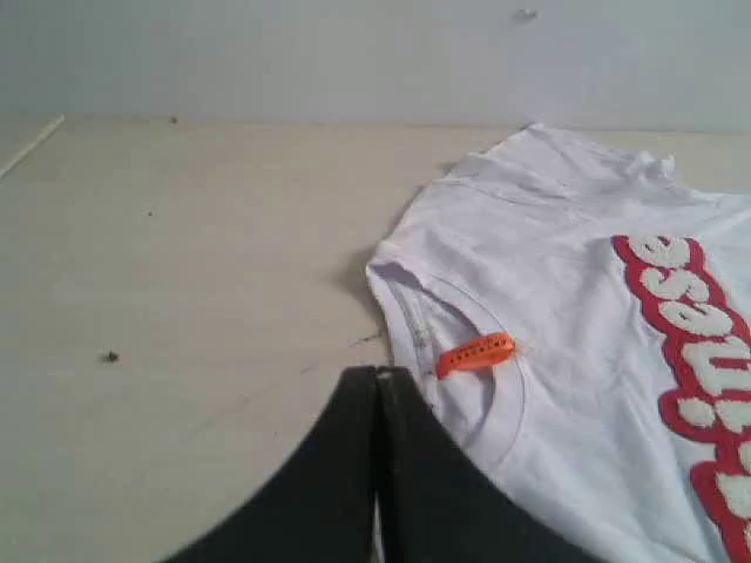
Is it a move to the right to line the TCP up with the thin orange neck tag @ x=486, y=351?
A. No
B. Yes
B.
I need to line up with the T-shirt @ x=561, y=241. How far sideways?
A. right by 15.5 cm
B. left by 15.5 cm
A.
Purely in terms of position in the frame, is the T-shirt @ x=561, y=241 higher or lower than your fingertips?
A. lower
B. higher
B.
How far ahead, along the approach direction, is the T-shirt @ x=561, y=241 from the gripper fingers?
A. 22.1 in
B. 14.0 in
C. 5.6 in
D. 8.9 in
B.
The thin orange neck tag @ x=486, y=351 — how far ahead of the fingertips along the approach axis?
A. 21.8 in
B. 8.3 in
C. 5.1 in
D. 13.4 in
B.
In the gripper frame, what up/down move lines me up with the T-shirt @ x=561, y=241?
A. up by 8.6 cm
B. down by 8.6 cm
B.
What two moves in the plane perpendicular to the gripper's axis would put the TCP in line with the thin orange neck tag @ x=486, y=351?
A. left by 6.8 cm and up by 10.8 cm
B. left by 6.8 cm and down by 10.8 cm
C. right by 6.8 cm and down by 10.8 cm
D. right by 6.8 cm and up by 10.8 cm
C.
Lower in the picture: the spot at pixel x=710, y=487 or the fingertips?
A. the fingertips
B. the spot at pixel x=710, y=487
B.
